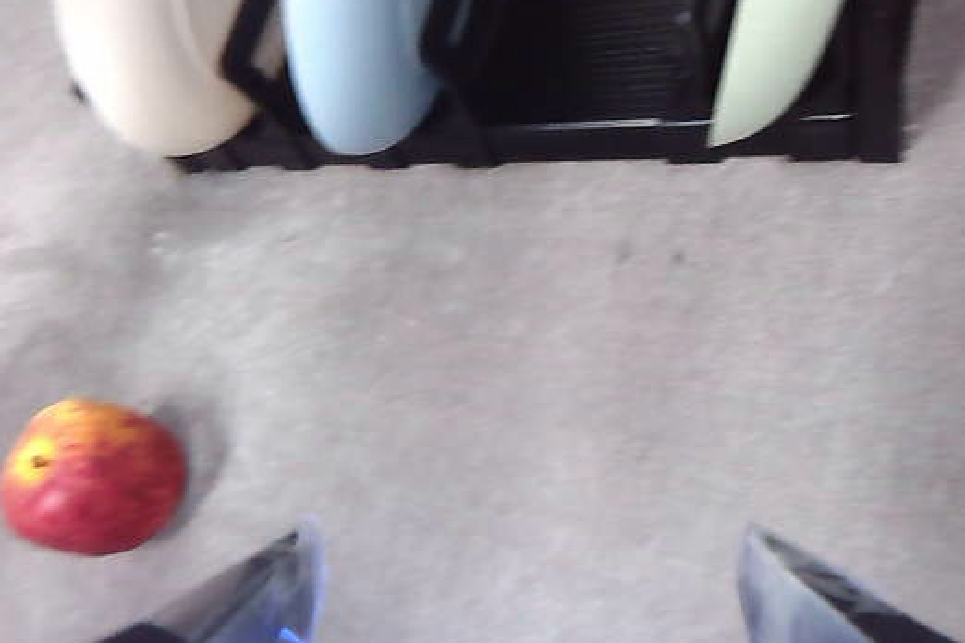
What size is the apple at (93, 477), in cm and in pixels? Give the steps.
Actual size ~ 7.0 cm
Opposite edges: (78, 553), (108, 403)
Size in the image = sqrt((108 - 78)**2 + (553 - 403)**2) = 153 px
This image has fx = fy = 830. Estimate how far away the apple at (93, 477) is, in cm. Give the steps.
Distance from the camera = focal length * actual size / size in the image = 830 * 7.0 / 153 = 38.0 cm
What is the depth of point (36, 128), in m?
0.60
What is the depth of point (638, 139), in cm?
35.4
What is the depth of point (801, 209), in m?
0.33
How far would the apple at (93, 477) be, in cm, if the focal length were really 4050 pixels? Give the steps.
Distance from the camera = focal length * actual size / size in the image = 4050 * 7.0 / 153 = 185.3 cm
